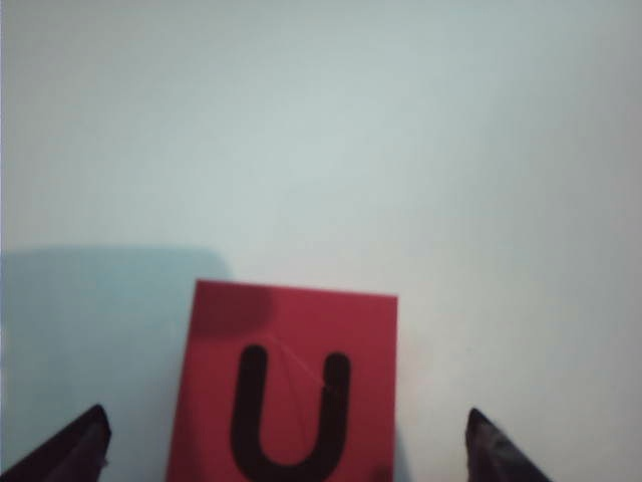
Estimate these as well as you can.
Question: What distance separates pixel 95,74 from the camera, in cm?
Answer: approximately 17.3 centimetres

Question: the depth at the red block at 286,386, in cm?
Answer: approximately 10.5 centimetres

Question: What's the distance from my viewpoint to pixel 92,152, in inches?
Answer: approximately 6.5 inches

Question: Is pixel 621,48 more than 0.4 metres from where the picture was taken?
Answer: no

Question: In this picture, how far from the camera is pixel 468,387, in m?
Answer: approximately 0.158 metres

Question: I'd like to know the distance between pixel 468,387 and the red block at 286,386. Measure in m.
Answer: approximately 0.080 metres

